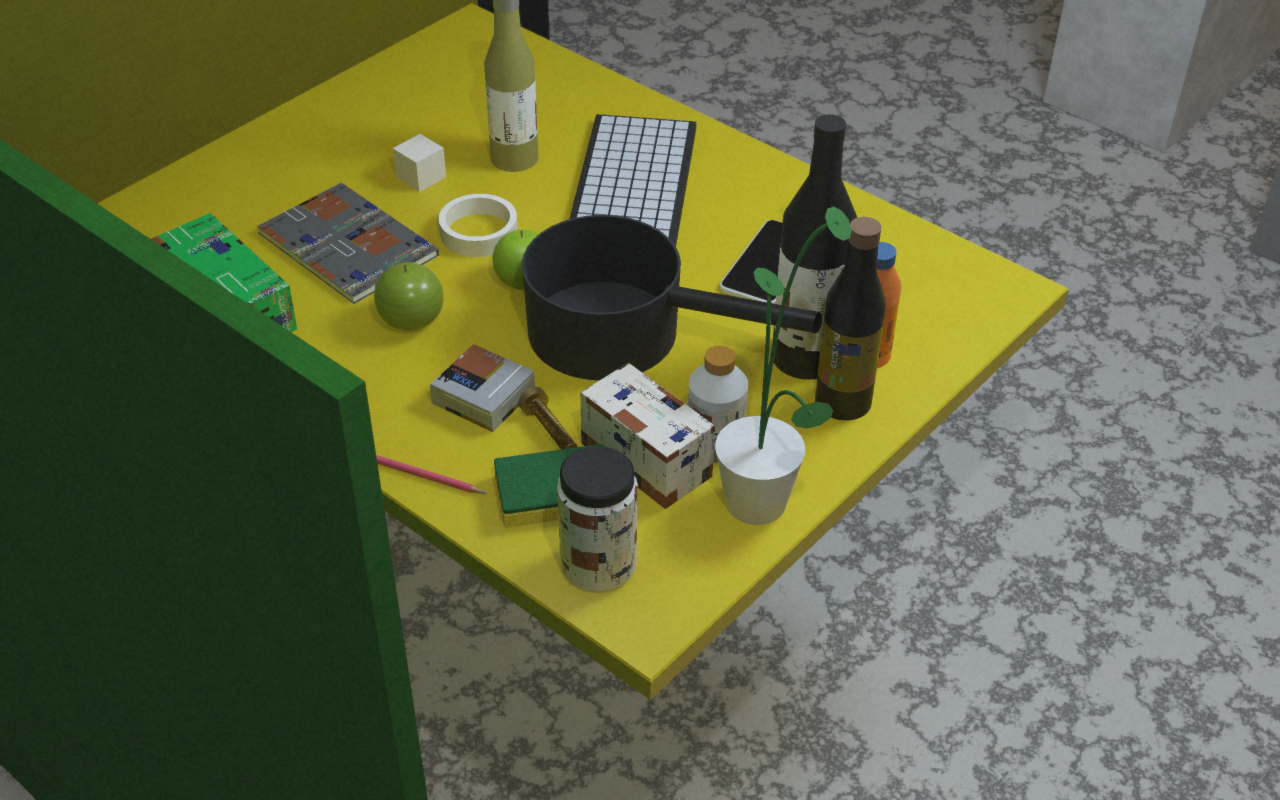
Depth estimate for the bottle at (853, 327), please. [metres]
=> 1.60 meters.
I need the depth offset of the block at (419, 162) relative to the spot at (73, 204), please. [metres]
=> 0.92 meters.
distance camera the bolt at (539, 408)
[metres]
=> 1.67 meters.
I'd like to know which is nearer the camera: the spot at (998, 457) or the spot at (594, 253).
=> The spot at (594, 253).
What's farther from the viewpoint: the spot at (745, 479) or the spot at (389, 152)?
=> The spot at (389, 152).
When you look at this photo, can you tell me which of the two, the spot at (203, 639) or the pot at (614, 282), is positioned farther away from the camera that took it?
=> The pot at (614, 282).
